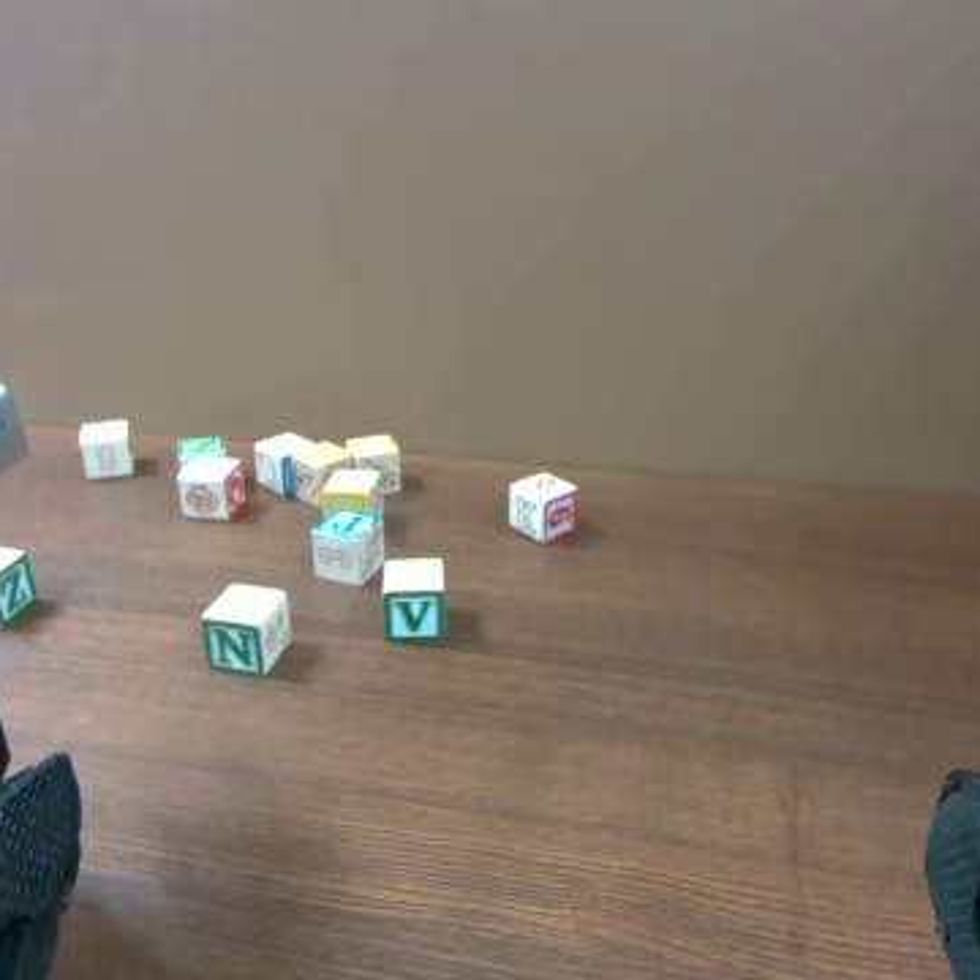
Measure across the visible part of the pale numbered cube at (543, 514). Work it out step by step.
Real size ≈ 4.1 cm
Edges: (543, 475), (543, 543)
Size in the image = 543 - 475 = 68 px
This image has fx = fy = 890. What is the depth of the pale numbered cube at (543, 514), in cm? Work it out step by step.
Distance = focal length · real size / size in the image = 890 · 4.1 / 68 = 53.7 cm
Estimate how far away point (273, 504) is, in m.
0.57
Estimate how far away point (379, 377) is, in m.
0.64
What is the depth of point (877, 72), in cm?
50.7
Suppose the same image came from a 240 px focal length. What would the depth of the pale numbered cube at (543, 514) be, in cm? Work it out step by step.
Distance = focal length · real size / size in the image = 240 · 4.1 / 68 = 14.5 cm
